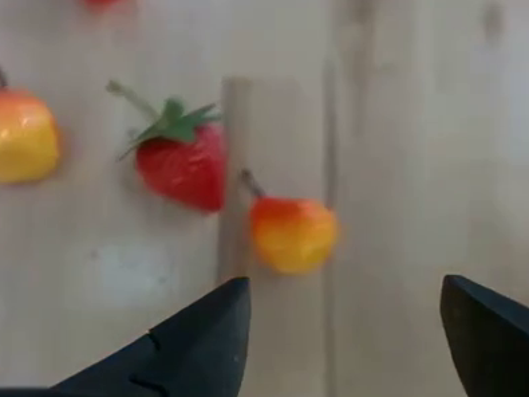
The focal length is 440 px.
Vertical TCP aim correction toward the small red strawberry at (186, 157) (wrist cam):
up
sideways alignment to the small red strawberry at (186, 157) (centimeters; use signs: + is right):
-5
